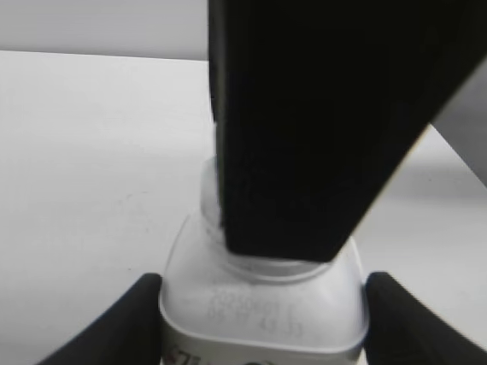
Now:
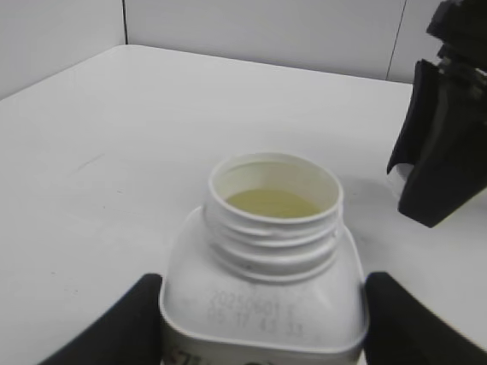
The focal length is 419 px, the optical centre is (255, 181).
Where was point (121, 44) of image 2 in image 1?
out of view
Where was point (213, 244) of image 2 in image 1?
moved
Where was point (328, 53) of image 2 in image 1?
[181, 39]
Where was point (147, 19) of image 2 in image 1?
out of view
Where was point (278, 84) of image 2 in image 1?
[128, 77]
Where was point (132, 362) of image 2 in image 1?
on the gripper
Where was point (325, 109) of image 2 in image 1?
[178, 100]
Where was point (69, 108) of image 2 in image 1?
out of view
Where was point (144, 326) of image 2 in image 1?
on the gripper
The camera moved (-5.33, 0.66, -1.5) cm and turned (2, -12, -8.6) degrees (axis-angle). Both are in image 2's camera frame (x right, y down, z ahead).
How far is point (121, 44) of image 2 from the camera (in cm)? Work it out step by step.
In image 1: out of view, so can't triangulate
Estimated depth: about 63.0 cm
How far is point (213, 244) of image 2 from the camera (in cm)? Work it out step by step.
In image 1: it moved, so can't triangulate
Estimated depth: about 10.4 cm
